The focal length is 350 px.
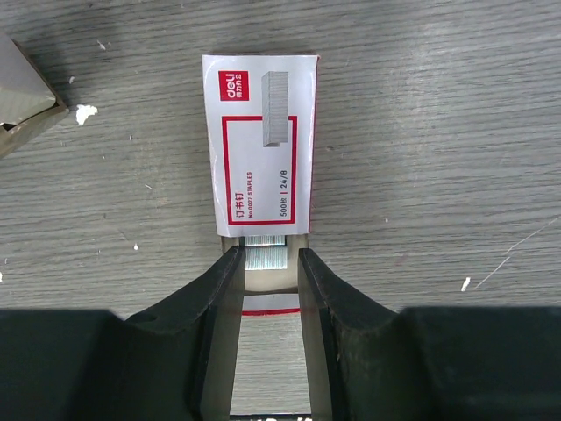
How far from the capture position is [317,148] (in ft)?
0.453

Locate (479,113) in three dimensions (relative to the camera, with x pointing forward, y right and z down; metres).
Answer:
(0.129, 0.077, -0.038)

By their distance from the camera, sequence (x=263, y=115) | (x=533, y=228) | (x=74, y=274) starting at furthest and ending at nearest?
(x=74, y=274) → (x=533, y=228) → (x=263, y=115)

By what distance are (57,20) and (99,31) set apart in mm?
15

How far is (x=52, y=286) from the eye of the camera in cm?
17.7

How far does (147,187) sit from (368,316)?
11.2cm

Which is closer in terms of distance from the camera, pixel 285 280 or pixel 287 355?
pixel 285 280

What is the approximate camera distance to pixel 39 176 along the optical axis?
0.150m

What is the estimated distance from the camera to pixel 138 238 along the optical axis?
16.2cm

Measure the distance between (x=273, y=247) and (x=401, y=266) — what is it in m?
0.061

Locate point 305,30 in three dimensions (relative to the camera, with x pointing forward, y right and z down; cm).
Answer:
(11.9, 1.0, -6.4)

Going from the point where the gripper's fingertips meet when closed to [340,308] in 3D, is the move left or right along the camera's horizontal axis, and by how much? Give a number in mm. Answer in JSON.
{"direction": "right", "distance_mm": 18}

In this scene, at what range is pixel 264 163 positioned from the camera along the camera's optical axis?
0.129m

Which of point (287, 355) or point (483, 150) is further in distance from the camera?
point (287, 355)

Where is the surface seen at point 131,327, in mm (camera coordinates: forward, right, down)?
(41, -17, 14)

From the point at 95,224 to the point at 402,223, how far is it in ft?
0.460

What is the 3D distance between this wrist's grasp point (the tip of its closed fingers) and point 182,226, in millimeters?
43

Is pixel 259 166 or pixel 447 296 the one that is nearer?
pixel 259 166

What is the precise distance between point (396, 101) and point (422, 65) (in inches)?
0.57

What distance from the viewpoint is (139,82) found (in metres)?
0.130

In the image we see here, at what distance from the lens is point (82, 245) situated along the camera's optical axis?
165 mm

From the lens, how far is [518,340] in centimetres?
3.2

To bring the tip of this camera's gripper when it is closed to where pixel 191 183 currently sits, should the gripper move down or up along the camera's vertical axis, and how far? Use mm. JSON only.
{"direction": "up", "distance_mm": 31}

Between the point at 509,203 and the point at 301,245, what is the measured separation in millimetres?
90

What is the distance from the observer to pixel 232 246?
0.505ft

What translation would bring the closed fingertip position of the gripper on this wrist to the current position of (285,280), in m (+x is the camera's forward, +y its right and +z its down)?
(0.014, 0.007, 0.013)

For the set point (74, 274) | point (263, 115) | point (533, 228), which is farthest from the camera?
point (74, 274)
